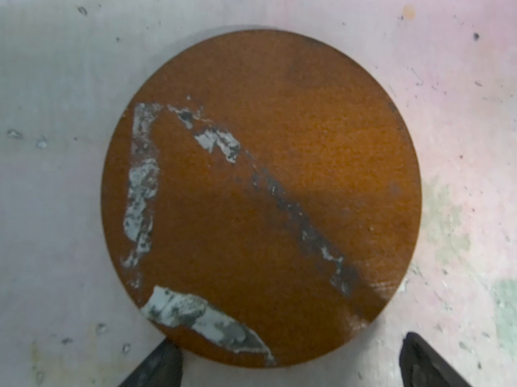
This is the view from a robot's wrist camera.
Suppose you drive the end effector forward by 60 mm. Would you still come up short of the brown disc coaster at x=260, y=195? no
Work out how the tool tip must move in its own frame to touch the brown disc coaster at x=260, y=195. You'd move 10 mm left, 41 mm up and 24 mm forward.
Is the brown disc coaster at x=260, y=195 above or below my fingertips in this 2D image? In the 2D image, the brown disc coaster at x=260, y=195 is above the fingertips.
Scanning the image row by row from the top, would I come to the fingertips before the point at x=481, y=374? Yes.
